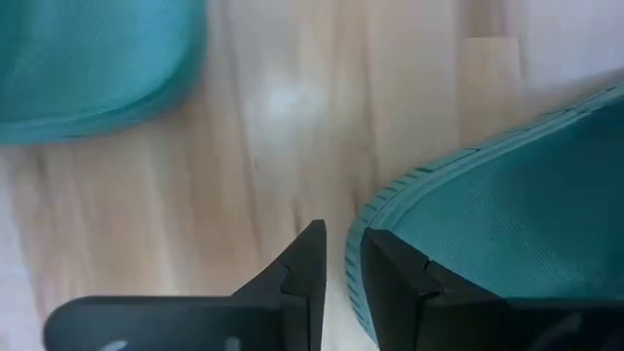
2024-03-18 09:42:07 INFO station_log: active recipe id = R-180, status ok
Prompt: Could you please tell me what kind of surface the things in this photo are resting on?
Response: They are on a light-coloured surface with a wood-plank look.

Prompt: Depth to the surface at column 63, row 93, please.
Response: around 8.2 centimetres

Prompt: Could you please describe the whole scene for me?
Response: Two teal objects with rounded edges lie on a light, wood-look surface, one at the upper left and one at the right. The one on the right has a ribbed edge, and both are cut off by the frame. The black fingers of a gripper reach in from the bottom.

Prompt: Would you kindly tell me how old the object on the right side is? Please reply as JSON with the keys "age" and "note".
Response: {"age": null, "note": "The object's age can't be told from the photo."}

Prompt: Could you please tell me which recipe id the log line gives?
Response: The recipe id is R-180.

